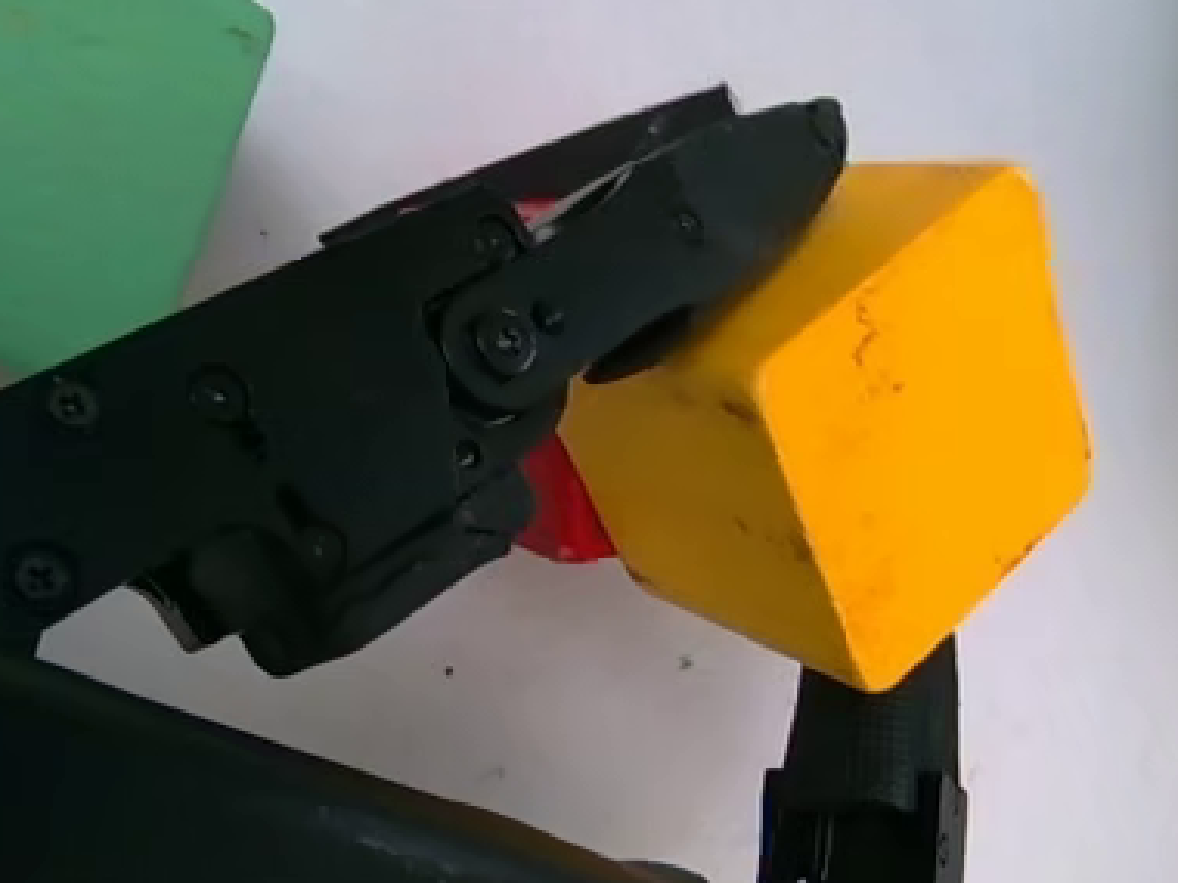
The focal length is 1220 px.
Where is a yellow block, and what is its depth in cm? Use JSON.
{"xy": [866, 444], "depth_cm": 12.7}
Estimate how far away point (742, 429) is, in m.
0.121
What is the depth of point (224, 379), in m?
0.078
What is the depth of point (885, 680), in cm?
13.7
